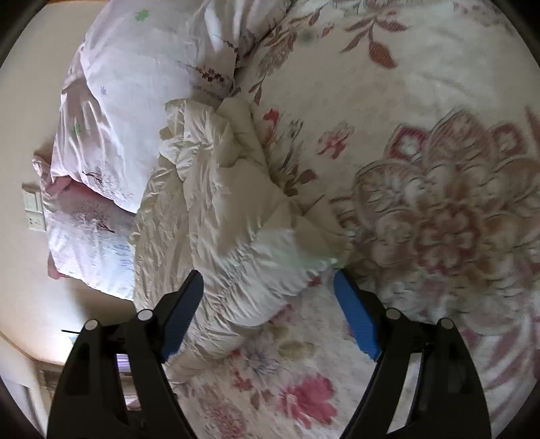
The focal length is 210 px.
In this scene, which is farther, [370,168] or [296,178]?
[296,178]

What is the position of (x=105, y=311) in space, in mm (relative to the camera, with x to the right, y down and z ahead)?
(-840, 470, 739)

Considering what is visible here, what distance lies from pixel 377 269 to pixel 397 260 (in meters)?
0.013

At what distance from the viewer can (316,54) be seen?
15.2 cm

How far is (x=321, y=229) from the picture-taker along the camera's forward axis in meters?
0.118

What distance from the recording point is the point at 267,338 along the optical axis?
0.516 ft

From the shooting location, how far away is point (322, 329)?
4.72 inches

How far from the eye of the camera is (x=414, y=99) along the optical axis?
0.085 metres

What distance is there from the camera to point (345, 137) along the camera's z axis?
0.125m

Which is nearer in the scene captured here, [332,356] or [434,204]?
[434,204]

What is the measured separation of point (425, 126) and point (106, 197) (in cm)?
52.0

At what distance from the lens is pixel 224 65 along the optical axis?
9.18 inches

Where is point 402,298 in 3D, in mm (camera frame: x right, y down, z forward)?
(69, 40, 85)

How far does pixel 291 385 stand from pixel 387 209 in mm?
148

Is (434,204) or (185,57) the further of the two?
(185,57)

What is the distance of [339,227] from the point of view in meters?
0.120

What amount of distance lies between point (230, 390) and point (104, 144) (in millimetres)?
428
